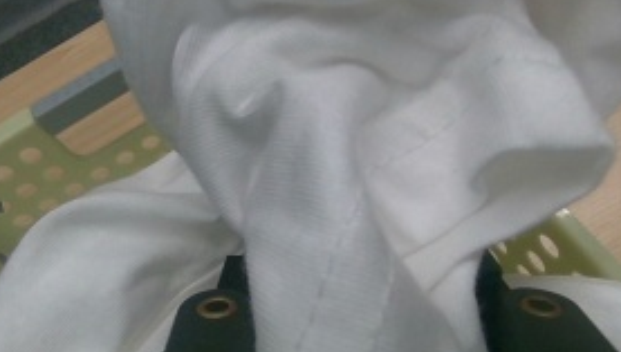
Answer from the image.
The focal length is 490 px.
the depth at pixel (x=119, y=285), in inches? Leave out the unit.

4.4

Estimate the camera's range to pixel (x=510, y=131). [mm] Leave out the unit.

80

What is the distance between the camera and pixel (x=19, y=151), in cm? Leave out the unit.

21.4

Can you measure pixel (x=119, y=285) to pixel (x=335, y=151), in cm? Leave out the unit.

6.9

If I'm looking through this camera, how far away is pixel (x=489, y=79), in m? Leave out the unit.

0.083

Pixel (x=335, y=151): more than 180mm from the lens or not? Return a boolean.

False

